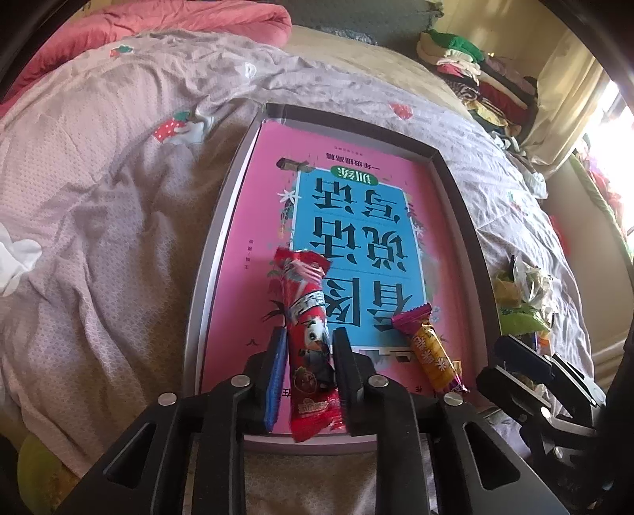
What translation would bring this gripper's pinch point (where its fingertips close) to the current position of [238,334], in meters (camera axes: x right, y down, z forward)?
(-0.046, 0.005, 0.015)

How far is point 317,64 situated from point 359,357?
1.975 ft

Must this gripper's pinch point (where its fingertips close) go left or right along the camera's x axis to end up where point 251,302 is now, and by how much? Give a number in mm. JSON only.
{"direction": "left", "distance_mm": 40}

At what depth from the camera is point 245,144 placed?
0.191m

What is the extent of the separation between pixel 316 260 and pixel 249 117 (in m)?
0.208

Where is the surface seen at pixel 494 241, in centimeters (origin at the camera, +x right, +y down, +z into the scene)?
(23.3, -3.8, 24.7)

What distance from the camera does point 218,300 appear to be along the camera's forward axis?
15.2cm

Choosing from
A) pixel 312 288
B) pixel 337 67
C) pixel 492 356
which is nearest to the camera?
pixel 312 288

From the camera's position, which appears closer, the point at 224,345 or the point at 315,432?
the point at 315,432

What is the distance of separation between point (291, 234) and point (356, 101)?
332 mm

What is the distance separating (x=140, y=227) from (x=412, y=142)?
1.024 feet

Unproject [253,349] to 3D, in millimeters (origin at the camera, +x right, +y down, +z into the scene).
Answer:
(-36, 48, 144)

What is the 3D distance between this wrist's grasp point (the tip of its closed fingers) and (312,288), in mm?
26

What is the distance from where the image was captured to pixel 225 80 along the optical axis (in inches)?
10.54

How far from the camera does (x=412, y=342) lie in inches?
6.25

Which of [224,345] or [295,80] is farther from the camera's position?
[295,80]

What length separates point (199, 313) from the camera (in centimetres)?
12.9

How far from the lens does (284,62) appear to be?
37.7 centimetres

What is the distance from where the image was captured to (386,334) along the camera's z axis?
0.168 m

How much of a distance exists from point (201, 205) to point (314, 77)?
0.396m

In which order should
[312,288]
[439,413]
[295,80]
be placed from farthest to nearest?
[295,80] → [312,288] → [439,413]

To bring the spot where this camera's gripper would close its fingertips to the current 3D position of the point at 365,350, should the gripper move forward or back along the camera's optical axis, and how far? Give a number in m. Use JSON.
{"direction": "forward", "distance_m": 0.030}

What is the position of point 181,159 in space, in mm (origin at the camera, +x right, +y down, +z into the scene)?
(-127, -109, 196)

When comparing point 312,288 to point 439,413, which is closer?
point 439,413

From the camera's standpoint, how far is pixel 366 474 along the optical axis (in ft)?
0.405

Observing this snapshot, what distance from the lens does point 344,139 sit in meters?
0.256

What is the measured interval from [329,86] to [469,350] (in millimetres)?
467
